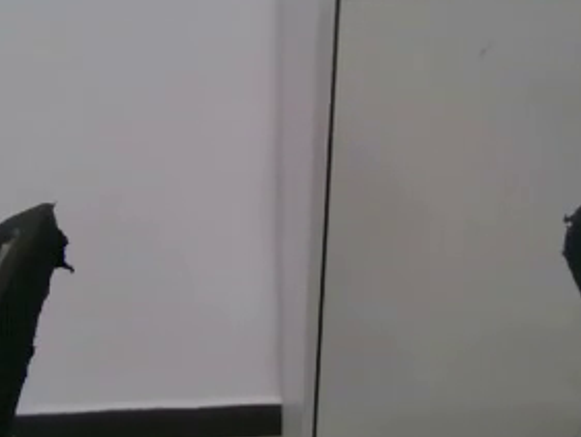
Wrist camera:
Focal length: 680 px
the spot at (323, 79) range from camera	0.303 m
lens-to-spot at (156, 402) distance	0.738 m
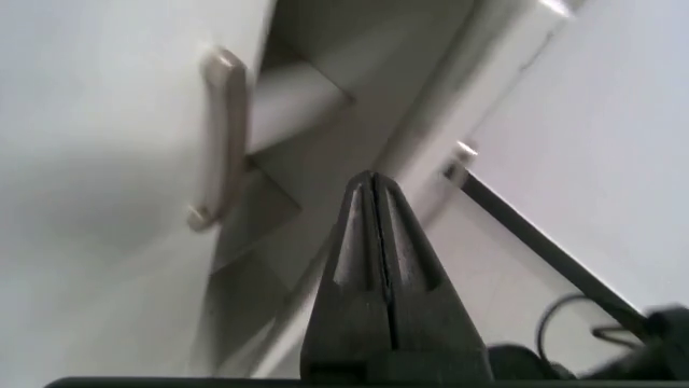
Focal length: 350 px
the spot at (286, 16) range from camera	0.373 m
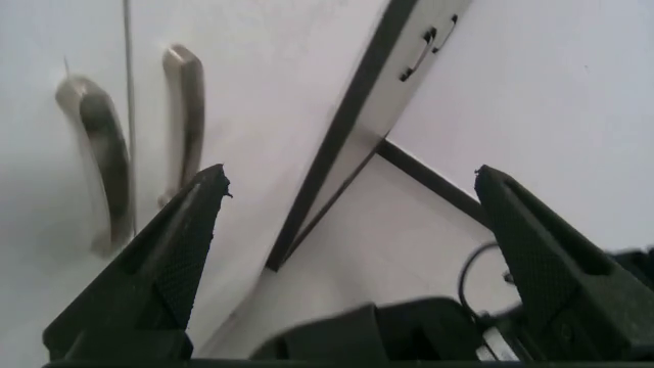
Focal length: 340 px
the spot at (518, 151) range from camera	1.003 m
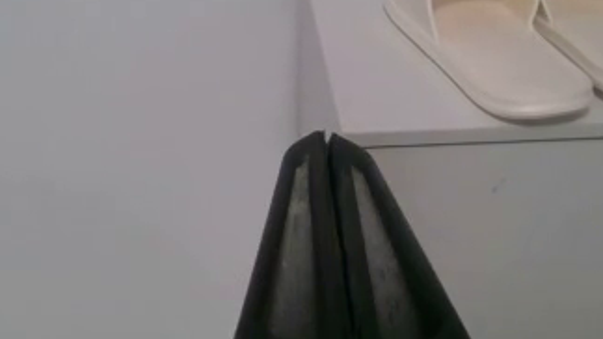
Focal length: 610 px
the spot at (602, 77) range from camera	0.285 m
